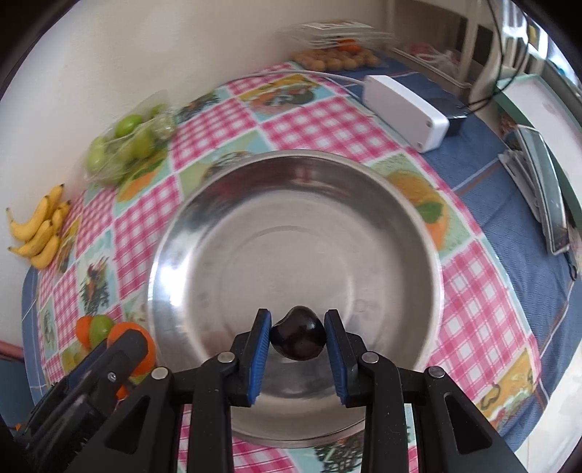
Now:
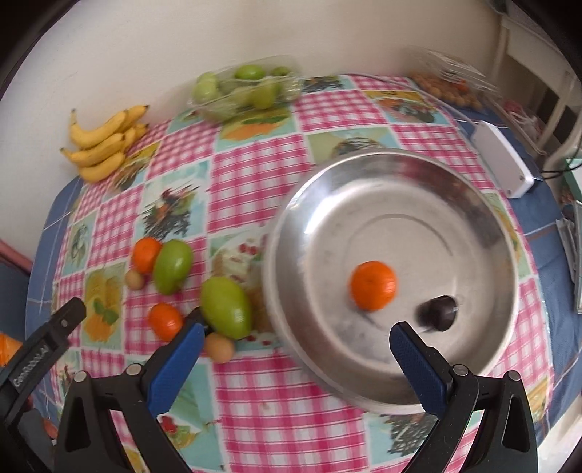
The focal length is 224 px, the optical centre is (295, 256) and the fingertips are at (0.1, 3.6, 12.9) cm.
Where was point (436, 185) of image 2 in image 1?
[306, 178]
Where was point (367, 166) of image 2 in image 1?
[223, 189]
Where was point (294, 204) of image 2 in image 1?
[159, 260]
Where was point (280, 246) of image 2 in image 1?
[155, 307]
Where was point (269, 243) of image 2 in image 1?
[147, 306]
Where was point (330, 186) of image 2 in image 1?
[190, 226]
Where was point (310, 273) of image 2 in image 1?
[190, 320]
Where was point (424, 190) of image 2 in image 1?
[292, 190]
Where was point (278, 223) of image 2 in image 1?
[149, 285]
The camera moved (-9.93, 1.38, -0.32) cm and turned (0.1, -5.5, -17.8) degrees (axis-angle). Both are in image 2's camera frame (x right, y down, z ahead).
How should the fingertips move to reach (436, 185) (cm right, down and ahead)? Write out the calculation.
Match in image 1: (306, 178)
Lens distortion: too large to triangulate
Estimated depth ≈ 19.1 cm
Right of the camera ≈ 14.8 cm
Down from the camera ≈ -7.4 cm
From the fingertips = (right, down, depth) - fingertips = (14.8, -7.4, 19.1) - (0.1, 3.6, 12.9) = (14.7, -11.0, 6.2) cm
Between the fingers? no
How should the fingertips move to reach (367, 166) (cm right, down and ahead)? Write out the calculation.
Match in image 1: (223, 189)
Lens distortion: too large to triangulate
Estimated depth ≈ 20.0 cm
Right of the camera ≈ 7.1 cm
Down from the camera ≈ -8.8 cm
From the fingertips = (right, down, depth) - fingertips = (7.1, -8.8, 20.0) - (0.1, 3.6, 12.9) = (7.0, -12.4, 7.1) cm
Between the fingers? no
